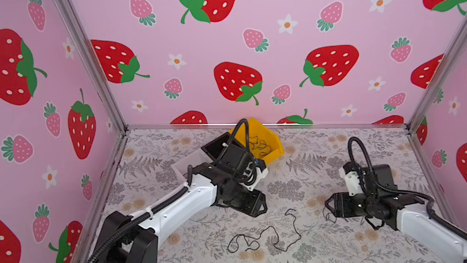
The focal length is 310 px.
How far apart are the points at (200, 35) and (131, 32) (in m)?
0.215
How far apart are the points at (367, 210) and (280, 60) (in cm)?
58.3
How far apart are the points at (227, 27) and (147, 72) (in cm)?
34.0
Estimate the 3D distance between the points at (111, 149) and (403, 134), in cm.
116.8
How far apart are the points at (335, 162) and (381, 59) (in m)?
0.388
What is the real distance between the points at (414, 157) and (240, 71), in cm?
72.1
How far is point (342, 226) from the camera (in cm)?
96.1
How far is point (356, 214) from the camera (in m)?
0.797
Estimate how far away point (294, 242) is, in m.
0.924
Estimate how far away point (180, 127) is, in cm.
123.7
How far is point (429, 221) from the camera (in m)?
0.566
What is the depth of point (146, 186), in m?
1.052
